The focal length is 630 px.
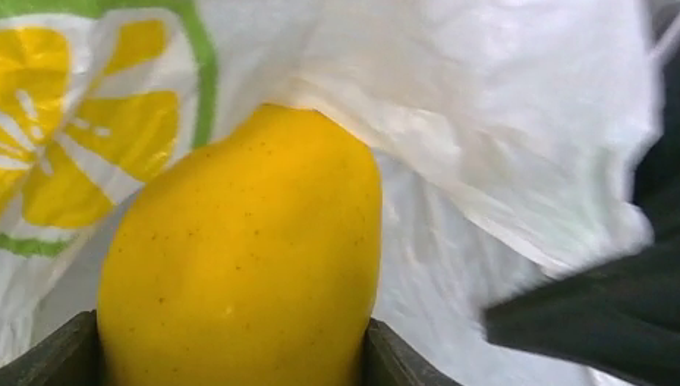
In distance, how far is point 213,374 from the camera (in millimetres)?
115

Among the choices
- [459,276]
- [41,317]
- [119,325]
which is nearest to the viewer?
[119,325]

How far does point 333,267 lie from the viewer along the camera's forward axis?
13.1cm

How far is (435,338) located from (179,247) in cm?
21.5

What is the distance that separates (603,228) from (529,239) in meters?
0.020

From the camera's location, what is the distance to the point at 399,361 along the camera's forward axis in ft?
0.373

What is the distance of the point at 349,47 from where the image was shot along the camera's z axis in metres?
0.166

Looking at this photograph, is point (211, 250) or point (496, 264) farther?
point (496, 264)

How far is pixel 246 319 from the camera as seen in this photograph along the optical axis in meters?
0.117

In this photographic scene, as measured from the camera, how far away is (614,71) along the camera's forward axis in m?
0.144

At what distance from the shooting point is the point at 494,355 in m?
0.325

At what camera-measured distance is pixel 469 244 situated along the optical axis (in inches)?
12.48

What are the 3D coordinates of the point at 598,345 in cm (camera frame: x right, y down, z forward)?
(6.6, 4.0, 16.9)

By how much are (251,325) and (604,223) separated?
9.3cm

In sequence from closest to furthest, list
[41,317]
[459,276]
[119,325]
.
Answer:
[119,325]
[41,317]
[459,276]

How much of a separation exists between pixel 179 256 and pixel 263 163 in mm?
27

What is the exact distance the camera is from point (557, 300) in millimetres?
164

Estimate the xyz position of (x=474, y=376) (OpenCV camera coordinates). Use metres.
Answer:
(0.067, 0.093, 0.321)

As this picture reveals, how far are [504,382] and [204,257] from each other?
251mm

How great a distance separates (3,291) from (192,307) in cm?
14.4

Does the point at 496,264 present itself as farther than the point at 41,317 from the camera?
Yes

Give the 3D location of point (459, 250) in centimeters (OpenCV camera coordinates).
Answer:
(5.7, 2.8, 31.5)

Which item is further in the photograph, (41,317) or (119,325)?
(41,317)
